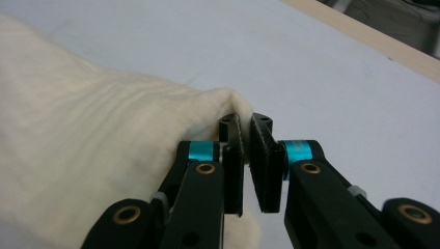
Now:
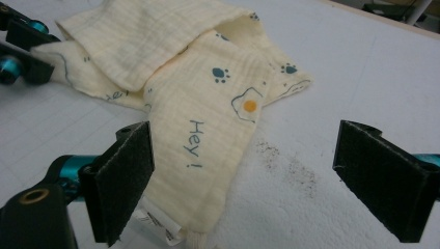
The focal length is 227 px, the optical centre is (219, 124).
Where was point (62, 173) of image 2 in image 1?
on the gripper
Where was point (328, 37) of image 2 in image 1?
[380, 129]
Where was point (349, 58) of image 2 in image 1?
[408, 178]
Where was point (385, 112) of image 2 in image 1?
out of view
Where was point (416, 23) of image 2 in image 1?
out of view
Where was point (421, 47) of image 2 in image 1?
out of view
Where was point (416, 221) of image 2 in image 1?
on the gripper
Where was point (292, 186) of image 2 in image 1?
out of view
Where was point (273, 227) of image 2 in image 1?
out of view
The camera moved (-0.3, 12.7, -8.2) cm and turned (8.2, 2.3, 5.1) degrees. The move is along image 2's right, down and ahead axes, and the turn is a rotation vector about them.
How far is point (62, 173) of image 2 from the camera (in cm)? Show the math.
Same point in image 1: it moves with the camera, so can't triangulate
Depth ≈ 6.8 cm
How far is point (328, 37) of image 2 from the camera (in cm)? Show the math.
Same point in image 1: (380, 129)
Lens distortion: small
With the camera's turn undone = (380, 129) rotated by (-8.2, -2.3, -5.1) degrees = (369, 147)
Parallax in y = 147 - 37 = 110 px
Pixels from centre = 147 - 124 = 23 px
Depth = (focal length · move down - pixels from centre · move ahead) / parallax = (227 · 12.7 - 23 · (-8.2)) / 110 = (2882.9 - (-188.6)) / 110 = 3071.5 / 110 = 27.9 cm
